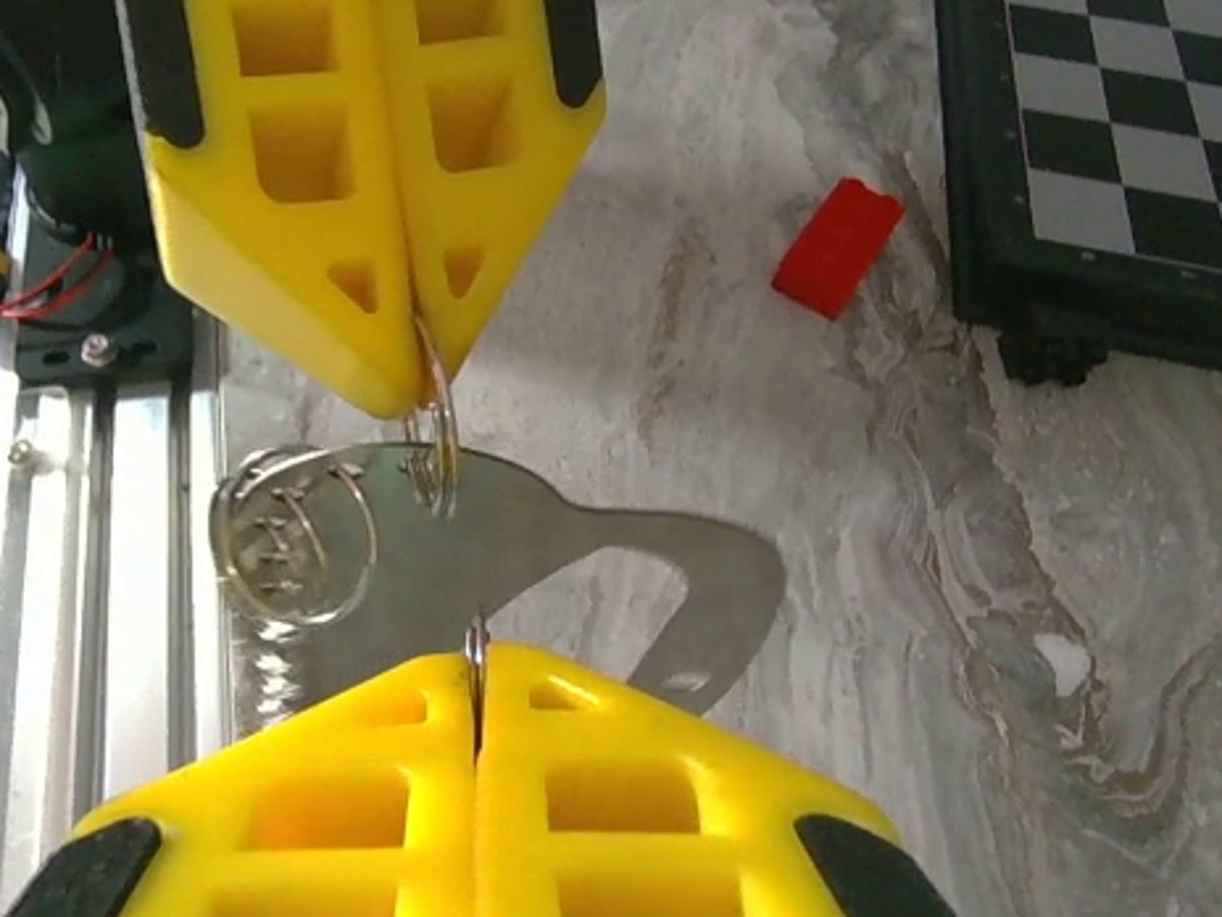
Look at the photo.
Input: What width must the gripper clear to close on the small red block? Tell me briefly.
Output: The span of the small red block from edge to edge is 3.2 cm.
